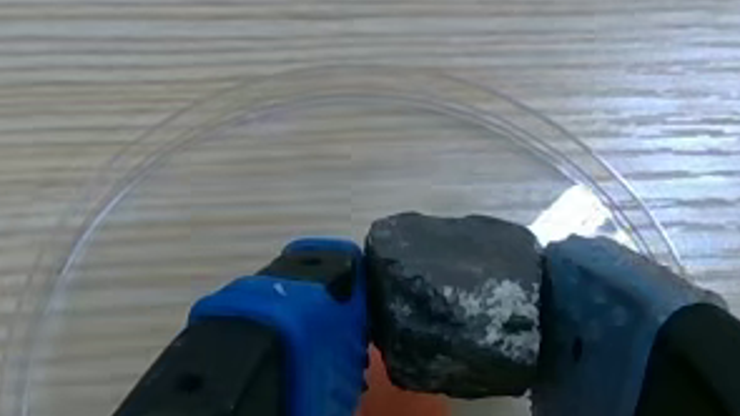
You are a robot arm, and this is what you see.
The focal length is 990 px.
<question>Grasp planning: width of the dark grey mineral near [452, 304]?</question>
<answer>Around 2.3 cm</answer>
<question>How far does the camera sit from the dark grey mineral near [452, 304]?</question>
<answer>Around 12.6 cm</answer>
